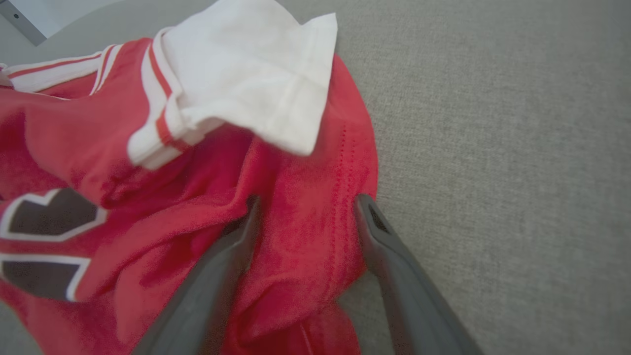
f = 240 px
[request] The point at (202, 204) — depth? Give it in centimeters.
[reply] About 9.3 centimeters
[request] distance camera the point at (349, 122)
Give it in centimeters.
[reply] About 11.8 centimeters
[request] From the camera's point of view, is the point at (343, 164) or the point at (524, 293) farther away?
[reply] The point at (343, 164)
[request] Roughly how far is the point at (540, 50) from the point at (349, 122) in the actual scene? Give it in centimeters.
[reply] About 11.8 centimeters
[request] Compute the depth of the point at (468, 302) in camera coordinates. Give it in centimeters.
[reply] About 7.8 centimeters
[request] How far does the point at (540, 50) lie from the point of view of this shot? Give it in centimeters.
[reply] About 12.6 centimeters
